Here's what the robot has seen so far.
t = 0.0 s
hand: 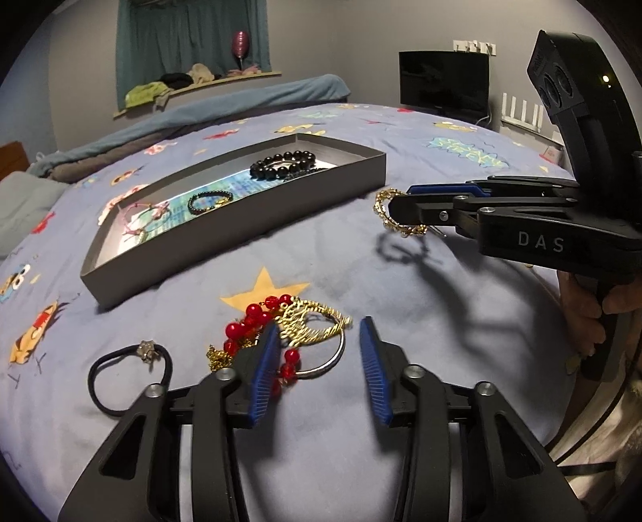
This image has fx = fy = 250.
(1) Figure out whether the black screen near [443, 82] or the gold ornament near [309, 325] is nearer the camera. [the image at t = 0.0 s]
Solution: The gold ornament
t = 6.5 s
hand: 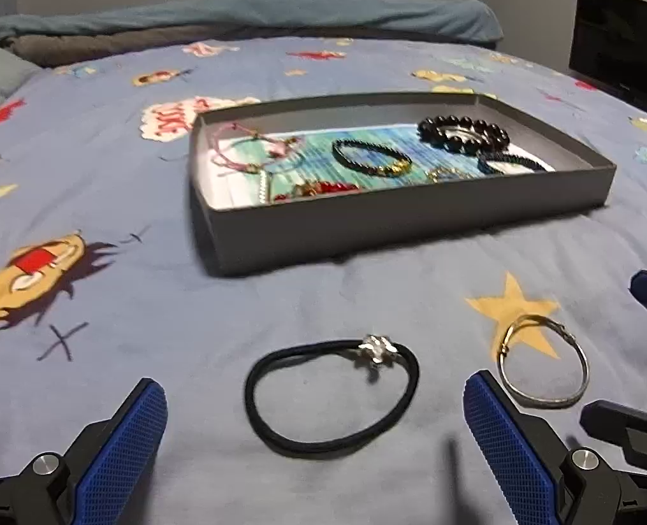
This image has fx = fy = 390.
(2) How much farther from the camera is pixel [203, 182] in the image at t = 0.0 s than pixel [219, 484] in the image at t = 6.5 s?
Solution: 20 cm
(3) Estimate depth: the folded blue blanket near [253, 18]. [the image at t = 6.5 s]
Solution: 101 cm
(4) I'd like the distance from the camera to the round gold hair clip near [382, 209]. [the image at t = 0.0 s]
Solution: 15 cm
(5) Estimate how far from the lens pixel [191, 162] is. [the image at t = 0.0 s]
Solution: 45 cm
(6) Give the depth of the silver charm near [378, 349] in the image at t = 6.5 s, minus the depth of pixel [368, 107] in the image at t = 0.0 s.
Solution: -77 cm
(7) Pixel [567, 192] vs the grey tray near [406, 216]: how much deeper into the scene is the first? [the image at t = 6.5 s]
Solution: 3 cm
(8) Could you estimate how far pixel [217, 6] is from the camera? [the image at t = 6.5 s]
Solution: 97 cm
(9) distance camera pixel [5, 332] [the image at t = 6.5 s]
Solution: 13 cm
